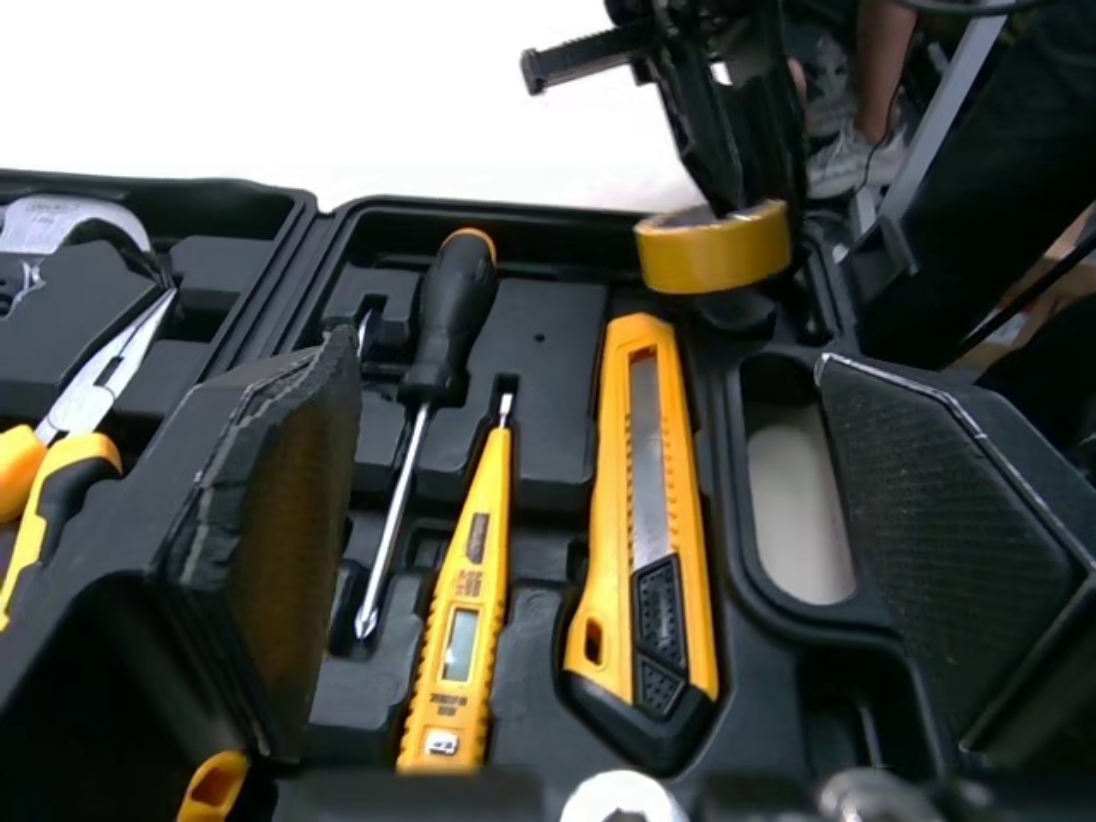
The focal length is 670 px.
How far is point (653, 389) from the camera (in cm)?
22.0
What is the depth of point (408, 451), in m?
0.197
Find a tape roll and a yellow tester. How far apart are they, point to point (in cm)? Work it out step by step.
Tape roll: pixel (694, 252), depth ≈ 20.9 cm
Yellow tester: pixel (451, 711), depth ≈ 15.2 cm
Difference across the image ≈ 13.6 cm
Depth difference = 20.9 - 15.2 = 5.7 cm
Straight-line distance = sqrt(difference across the image^2 + depth difference^2) = sqrt(13.6^2 + 5.7^2) = 14.7 cm
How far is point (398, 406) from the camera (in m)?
0.207
